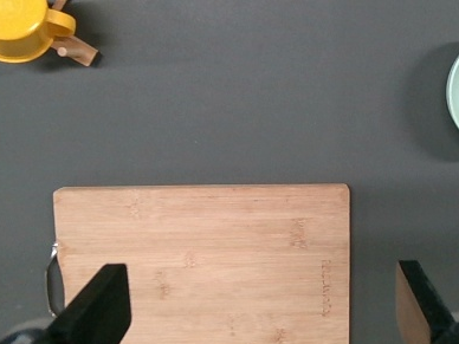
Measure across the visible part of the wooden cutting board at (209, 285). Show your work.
Actual size: about 32.4 cm
Endpoints: (64, 288), (348, 284)
Size in pixels = sqrt((348 - 64)^2 + (288 - 284)^2) = 284 px
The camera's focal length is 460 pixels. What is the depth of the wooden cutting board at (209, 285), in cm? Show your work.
Distance = focal length * actual size / size in pixels = 460 * 32.4 / 284 = 52.5 cm
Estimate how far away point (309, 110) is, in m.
0.514
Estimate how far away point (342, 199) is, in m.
0.512
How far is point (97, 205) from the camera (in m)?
0.509
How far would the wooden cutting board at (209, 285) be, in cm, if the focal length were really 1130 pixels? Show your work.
Distance = focal length * actual size / size in pixels = 1130 * 32.4 / 284 = 128.9 cm
